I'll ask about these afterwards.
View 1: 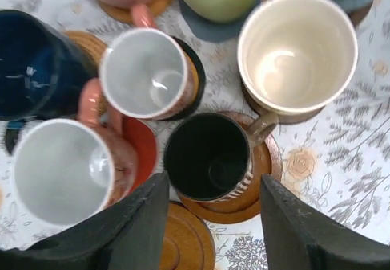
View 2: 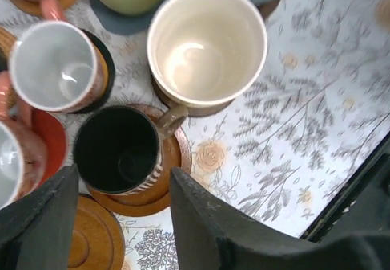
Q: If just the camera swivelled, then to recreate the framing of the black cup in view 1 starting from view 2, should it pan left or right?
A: left
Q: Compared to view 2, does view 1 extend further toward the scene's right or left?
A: left
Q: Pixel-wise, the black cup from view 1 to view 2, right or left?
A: left
